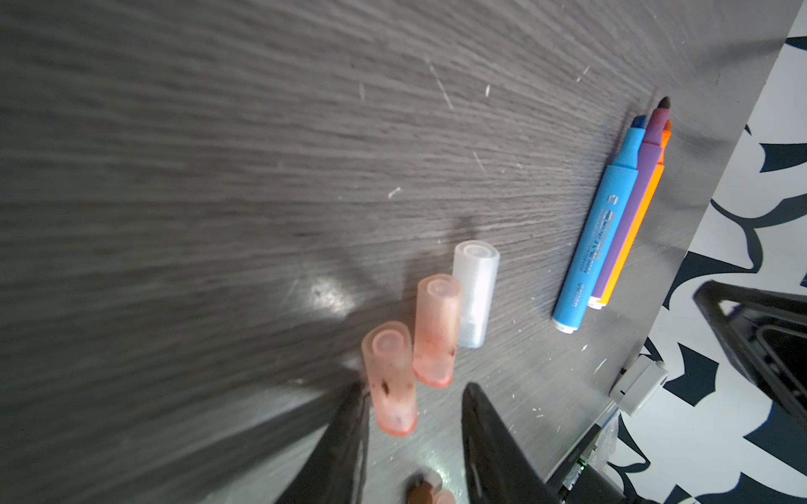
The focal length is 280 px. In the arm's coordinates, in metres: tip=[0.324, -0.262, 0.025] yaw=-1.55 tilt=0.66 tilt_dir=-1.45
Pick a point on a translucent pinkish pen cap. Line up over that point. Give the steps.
Translucent pinkish pen cap: at (388, 342)
Going straight down, the gripper lands at: (411, 403)
Error right in the image ≈ -0.005 m
Error up in the image ≈ 0.022 m
Image right, in the arm's axes = (cos(yaw), sin(yaw)) = (cos(-1.55), sin(-1.55)) = (0.021, -1.000)
Image up, in the arm's axes = (-sin(yaw), cos(yaw)) = (1.000, 0.021)
Move = error right × image right + error up × image up = -0.005 × (0.021, -1.000) + 0.022 × (1.000, 0.021) = (0.022, 0.005) m
Goal = tip + move = (0.324, -0.262) + (0.022, 0.005) = (0.346, -0.257) m
Distance to move = √(0.022² + 0.005²) = 0.023 m
Lined up to begin with (within 0.02 m)? 0.023 ≥ 0.02, so no
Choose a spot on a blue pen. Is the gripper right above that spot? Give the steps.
Blue pen: at (615, 190)
Going straight down, the gripper lands at: (411, 403)
Error right in the image ≈ 0.140 m
Error up in the image ≈ 0.047 m
Image right, in the arm's axes = (cos(yaw), sin(yaw)) = (cos(-1.55), sin(-1.55)) = (0.021, -1.000)
Image up, in the arm's axes = (-sin(yaw), cos(yaw)) = (1.000, 0.021)
Move = error right × image right + error up × image up = 0.140 × (0.021, -1.000) + 0.047 × (1.000, 0.021) = (0.050, -0.139) m
Goal = tip + move = (0.324, -0.262) + (0.050, -0.139) = (0.374, -0.401) m
Distance to move = √(0.050² + (-0.139)²) = 0.148 m
Lined up (within 0.02 m)? 0.148 ≥ 0.02, so no
